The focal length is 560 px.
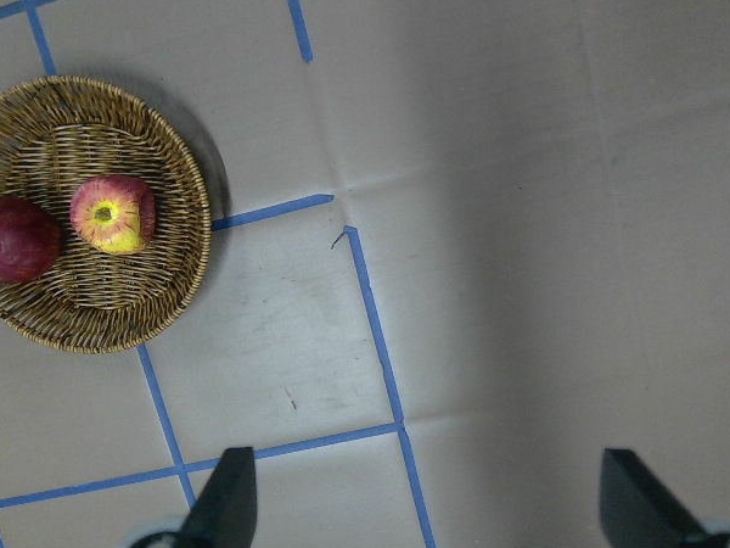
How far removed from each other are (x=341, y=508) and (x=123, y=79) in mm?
476

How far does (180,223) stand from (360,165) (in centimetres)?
18.2

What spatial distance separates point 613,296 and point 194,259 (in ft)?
1.295

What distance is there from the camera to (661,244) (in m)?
0.514

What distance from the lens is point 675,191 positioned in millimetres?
505

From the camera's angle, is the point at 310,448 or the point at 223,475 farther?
the point at 310,448

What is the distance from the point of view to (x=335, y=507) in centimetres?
59.0

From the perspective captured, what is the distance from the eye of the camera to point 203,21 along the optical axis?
1.684 ft

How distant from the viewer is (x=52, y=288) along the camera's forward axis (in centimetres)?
56.4

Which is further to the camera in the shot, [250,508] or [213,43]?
[213,43]

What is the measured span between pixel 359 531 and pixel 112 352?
31.1 cm

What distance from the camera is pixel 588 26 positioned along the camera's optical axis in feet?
1.596

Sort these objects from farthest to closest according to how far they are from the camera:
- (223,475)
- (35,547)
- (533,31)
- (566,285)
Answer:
(35,547) → (566,285) → (533,31) → (223,475)

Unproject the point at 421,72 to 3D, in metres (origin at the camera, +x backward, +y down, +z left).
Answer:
(-0.505, -0.180, -0.051)

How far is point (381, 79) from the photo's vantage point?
20.05 inches

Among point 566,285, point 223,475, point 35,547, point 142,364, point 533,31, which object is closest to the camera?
point 223,475

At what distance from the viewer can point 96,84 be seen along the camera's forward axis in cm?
49.4

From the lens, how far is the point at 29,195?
55.0 centimetres

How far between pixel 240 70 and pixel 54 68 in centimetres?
17.9

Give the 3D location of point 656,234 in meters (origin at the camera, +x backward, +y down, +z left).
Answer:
(-0.512, -0.036, -0.267)

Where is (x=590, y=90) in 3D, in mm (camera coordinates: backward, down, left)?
(-495, -162, -199)

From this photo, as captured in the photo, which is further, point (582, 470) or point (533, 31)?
point (582, 470)

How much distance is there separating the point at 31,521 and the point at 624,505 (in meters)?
0.687
